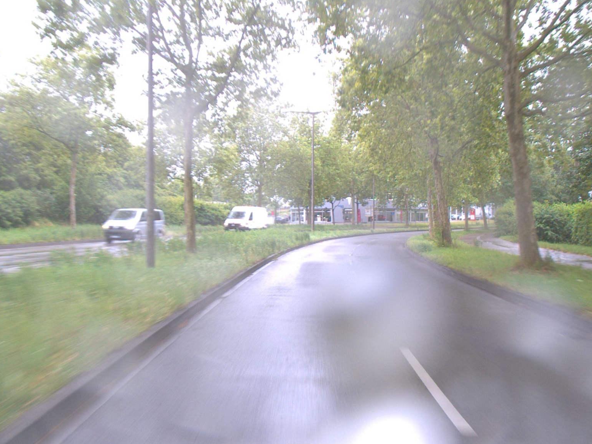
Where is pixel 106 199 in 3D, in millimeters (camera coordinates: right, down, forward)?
(-16395, -1826, 53602)

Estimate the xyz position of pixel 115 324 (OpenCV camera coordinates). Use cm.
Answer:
(-220, 119, 755)

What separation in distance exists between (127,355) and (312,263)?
1509cm

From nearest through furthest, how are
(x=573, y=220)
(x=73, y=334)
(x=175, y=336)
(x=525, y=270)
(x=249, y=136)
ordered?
1. (x=73, y=334)
2. (x=175, y=336)
3. (x=525, y=270)
4. (x=573, y=220)
5. (x=249, y=136)

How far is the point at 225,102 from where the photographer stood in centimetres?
2363

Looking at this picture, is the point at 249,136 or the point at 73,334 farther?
the point at 249,136

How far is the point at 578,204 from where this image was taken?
140 ft

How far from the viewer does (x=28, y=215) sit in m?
44.4

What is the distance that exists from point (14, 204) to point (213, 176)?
19328mm

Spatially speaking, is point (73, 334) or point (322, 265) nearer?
point (73, 334)

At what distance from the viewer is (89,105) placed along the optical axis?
39174mm

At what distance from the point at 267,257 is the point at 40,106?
2105 centimetres

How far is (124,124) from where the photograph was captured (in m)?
39.5

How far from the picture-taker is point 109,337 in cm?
678

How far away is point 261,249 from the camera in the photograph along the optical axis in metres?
22.4

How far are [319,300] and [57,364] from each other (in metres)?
6.70

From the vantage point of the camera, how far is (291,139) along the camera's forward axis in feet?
229

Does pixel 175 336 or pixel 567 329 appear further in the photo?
pixel 567 329

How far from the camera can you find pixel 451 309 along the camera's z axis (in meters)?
11.0

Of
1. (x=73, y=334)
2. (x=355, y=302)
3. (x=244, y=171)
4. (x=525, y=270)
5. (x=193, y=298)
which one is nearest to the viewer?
(x=73, y=334)

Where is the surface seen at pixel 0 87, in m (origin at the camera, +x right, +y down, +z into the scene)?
(-16.50, -7.14, 34.56)

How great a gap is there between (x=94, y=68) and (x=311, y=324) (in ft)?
47.4

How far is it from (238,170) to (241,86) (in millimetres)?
43061
